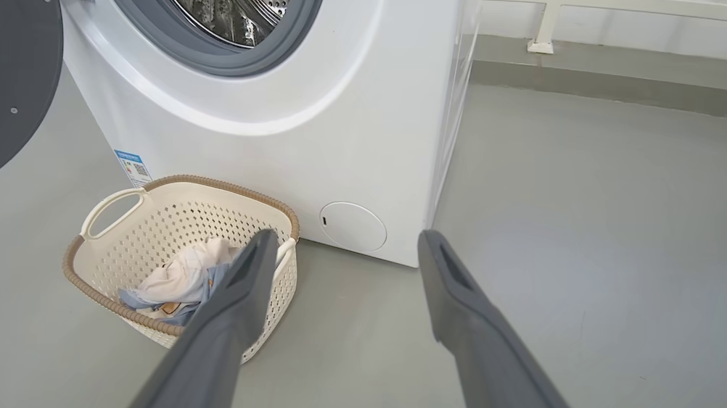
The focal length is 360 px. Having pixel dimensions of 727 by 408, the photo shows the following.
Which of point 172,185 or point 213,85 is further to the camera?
point 172,185

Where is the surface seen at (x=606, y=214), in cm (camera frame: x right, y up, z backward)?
(42.6, -1.7, -66.8)

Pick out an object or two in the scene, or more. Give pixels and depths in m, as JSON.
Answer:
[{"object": "basket", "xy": [183, 219], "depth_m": 0.577}]

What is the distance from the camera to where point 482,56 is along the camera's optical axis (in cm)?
104.6

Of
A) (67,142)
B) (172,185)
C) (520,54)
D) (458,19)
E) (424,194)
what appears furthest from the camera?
(520,54)

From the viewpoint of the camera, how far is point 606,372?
464 mm

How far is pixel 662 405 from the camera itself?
0.435m

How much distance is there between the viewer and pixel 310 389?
446 mm

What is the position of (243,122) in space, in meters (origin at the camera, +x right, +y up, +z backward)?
(-0.166, 0.112, -0.485)

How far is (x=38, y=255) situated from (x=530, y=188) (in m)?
0.916

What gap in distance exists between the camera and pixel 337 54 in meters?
0.376

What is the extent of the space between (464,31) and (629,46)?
102.3 cm

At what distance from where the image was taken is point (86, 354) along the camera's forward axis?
47.3 centimetres

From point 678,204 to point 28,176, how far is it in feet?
4.428

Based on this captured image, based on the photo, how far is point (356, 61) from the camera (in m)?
0.365

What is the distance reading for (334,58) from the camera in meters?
0.380

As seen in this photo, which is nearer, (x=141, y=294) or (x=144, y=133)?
(x=141, y=294)

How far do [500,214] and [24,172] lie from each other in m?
1.056
